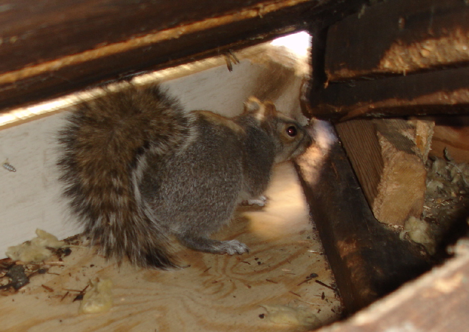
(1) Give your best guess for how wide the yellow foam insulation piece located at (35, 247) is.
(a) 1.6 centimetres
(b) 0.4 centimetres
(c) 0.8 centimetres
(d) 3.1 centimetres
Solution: (d) 3.1 centimetres
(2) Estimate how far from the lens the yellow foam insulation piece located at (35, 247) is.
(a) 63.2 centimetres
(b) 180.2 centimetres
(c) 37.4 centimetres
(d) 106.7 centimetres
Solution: (a) 63.2 centimetres
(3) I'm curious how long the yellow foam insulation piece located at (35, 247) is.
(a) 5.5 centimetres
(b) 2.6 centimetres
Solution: (a) 5.5 centimetres
